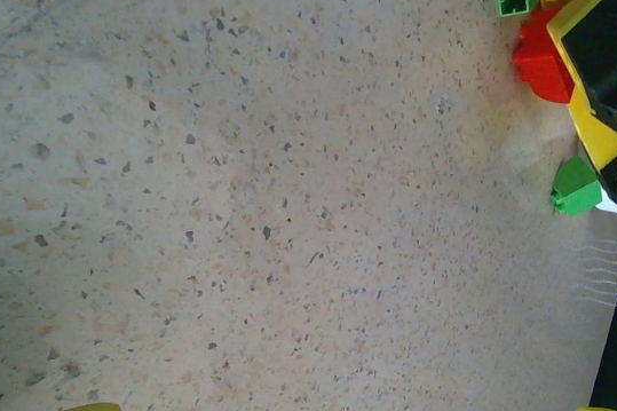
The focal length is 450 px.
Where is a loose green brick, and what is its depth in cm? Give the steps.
Pixel: (576, 188)
Edges: (561, 165), (584, 211)
Apparent size = √((584 − 561)² + (211 − 165)²) = 51 px
Physical size ≈ 4.1 cm
Distance = focal length × physical size / apparent size = 450 × 4.1 / 51 = 36.2 cm
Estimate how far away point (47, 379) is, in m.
0.105
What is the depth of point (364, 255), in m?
0.188
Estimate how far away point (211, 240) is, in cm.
13.1
